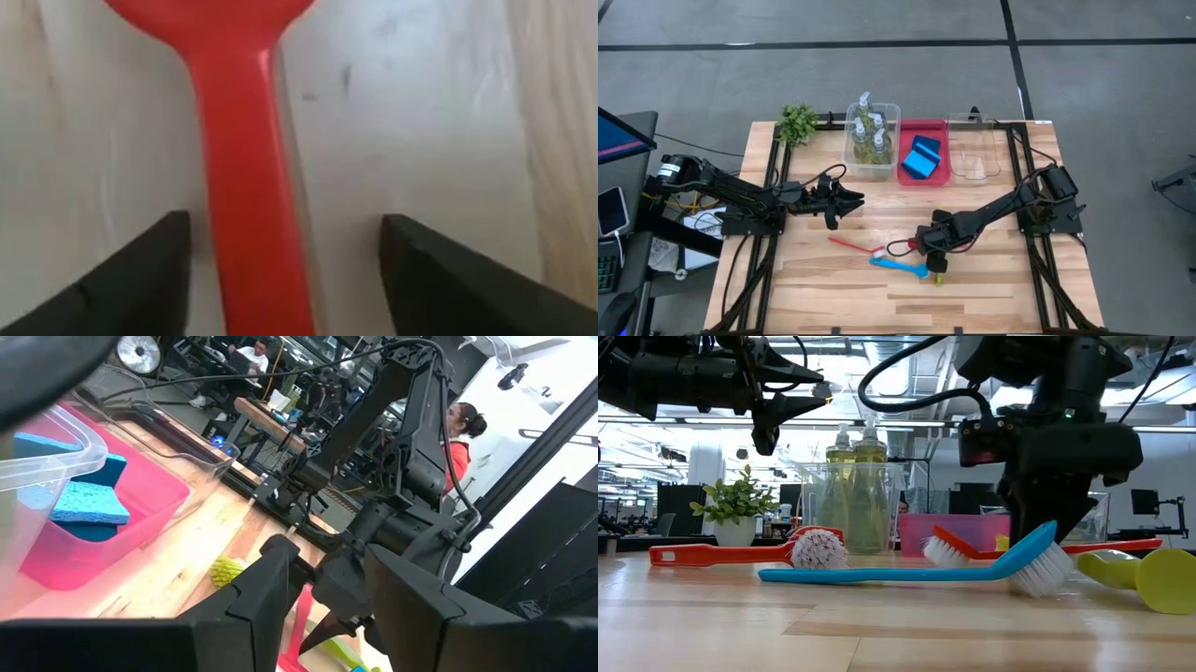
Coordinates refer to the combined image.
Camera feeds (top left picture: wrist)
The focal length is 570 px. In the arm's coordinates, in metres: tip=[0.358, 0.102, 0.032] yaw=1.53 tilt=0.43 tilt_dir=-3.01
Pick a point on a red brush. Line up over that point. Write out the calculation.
Red brush: pixel (251, 174)
Where the gripper would land: (291, 234)
Offset right in the picture ≈ -0.006 m
Offset up in the picture ≈ 0.012 m
Picture right, in the arm's axes = (cos(yaw), sin(yaw)) = (cos(1.53), sin(1.53)) = (0.041, 0.999)
Picture up, in the arm's axes = (-sin(yaw), cos(yaw)) = (-0.999, 0.041)
Move = offset right × picture right + offset up × picture up = -0.006 × (0.041, 0.999) + 0.012 × (-0.999, 0.041) = (-0.012, -0.006) m
New position = tip + move = (0.358, 0.102) + (-0.012, -0.006) = (0.346, 0.096) m
Length of the move = √((-0.012)² + (-0.006)²) = 0.013 m
Lined up already (within 0.02 m)? 0.013 < 0.02, so yes
